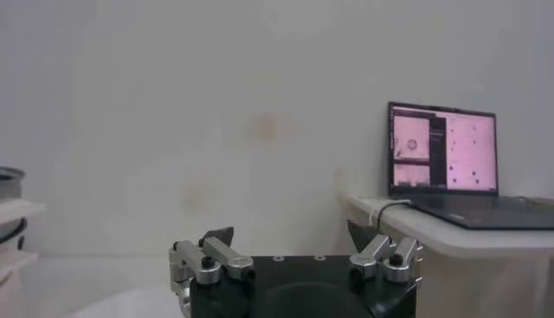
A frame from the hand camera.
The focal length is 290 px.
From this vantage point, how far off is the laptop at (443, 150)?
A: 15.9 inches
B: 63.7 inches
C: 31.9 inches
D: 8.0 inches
C
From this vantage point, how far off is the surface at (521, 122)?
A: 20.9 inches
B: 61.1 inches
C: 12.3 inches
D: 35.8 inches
D
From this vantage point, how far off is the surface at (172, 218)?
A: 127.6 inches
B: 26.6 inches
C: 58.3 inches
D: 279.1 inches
B
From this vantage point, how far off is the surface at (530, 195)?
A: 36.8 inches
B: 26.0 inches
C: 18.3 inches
A
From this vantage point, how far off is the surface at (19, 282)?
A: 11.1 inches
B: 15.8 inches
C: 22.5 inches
B
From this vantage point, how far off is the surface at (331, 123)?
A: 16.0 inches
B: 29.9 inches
B
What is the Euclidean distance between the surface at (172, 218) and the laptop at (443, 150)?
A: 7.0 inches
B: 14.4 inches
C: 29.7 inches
C
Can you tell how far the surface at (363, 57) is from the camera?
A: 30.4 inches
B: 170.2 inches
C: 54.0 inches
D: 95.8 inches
A
